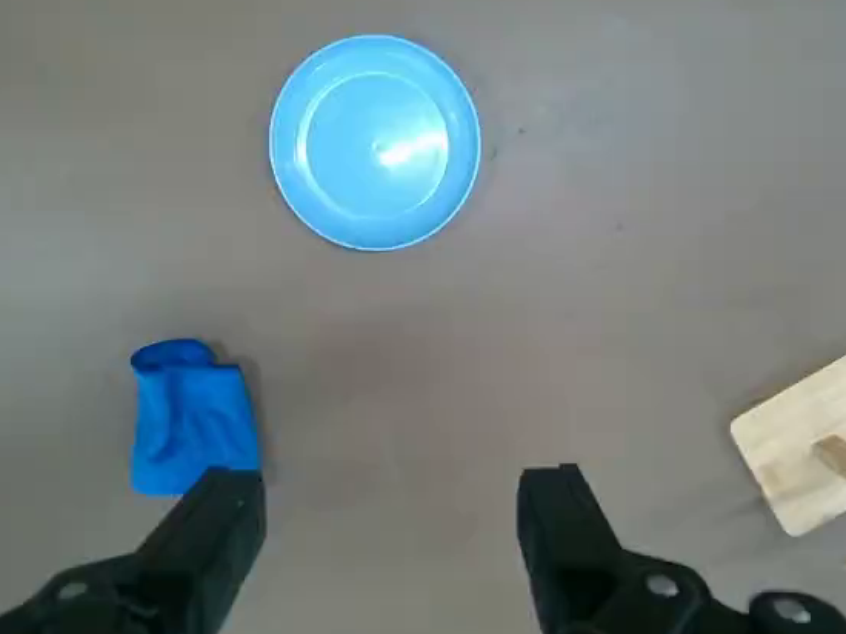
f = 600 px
1. Direction check: does moving the blue cloth located at (194, 427) to the plate located at (376, 126) mean going left or right in the image?
right
2. The plate located at (376, 126) narrower than 130 mm? Write 1 for yes and 0 for no.
0
3. Picture-wise, does getting the blue cloth located at (194, 427) to the plate located at (376, 126) require moving it down or up?
up
